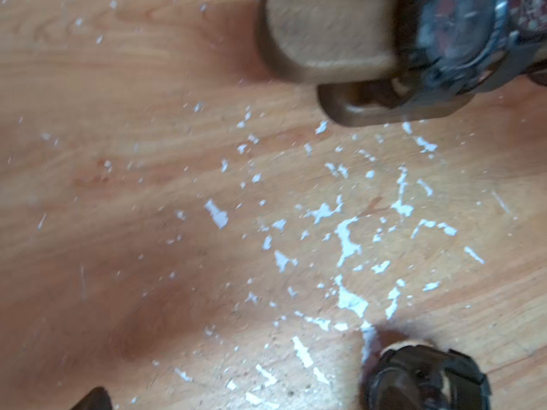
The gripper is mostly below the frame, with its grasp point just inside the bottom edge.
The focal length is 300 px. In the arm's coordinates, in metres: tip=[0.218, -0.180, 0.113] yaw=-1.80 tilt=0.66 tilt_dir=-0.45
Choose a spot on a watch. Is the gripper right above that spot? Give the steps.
Watch: pixel (453, 12)
Where the gripper would land: (216, 344)
Error right in the picture: about 0.098 m
Error up in the picture: about 0.150 m
Picture right, in the arm's axes = (cos(yaw), sin(yaw)) = (cos(-1.80), sin(-1.80)) = (-0.227, -0.974)
Picture up, in the arm's axes = (-sin(yaw), cos(yaw)) = (0.974, -0.227)
Move = error right * picture right + error up * picture up = 0.098 * (-0.227, -0.974) + 0.150 * (0.974, -0.227) = (0.124, -0.130) m
New position = tip + move = (0.218, -0.180) + (0.124, -0.130) = (0.342, -0.310) m
Length of the move = sqrt(0.124^2 + (-0.130)^2) = 0.180 m
Lined up (within 0.02 m)? 0.180 >= 0.02, so no
